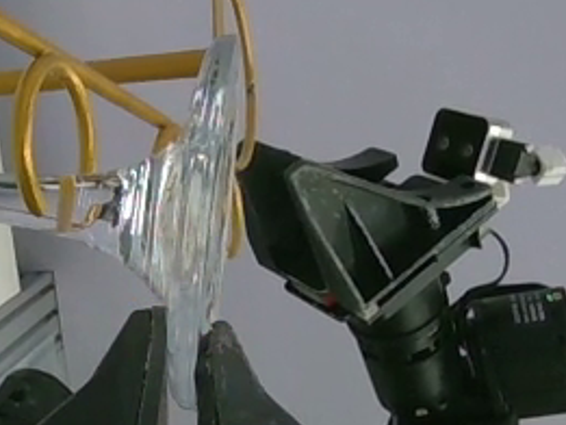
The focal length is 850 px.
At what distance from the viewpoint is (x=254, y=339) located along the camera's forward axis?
2.963ft

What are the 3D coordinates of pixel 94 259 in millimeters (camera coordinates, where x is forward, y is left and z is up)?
(912, 208, -51)

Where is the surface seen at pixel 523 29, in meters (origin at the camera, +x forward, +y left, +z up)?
(0.776, -0.208, 0.160)

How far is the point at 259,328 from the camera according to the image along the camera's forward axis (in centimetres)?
89.9

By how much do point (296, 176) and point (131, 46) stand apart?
1.579ft

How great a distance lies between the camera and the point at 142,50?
0.835 meters

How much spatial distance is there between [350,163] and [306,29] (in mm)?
340

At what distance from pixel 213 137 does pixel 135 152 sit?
2.426 ft

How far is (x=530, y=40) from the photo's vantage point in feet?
2.552

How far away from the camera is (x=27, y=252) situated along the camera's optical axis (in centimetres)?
91.2

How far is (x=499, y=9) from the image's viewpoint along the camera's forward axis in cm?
77.5

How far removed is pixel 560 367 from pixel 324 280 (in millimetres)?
155

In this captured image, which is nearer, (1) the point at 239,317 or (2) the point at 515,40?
(2) the point at 515,40

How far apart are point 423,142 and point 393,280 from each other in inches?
15.35

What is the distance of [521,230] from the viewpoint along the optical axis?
0.819m

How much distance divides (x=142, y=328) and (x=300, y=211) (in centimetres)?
28.1

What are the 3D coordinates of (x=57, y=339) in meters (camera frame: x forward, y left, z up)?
(0.930, 0.255, -0.143)

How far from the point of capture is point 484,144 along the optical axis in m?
0.497

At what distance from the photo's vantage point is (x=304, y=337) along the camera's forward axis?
0.895 meters
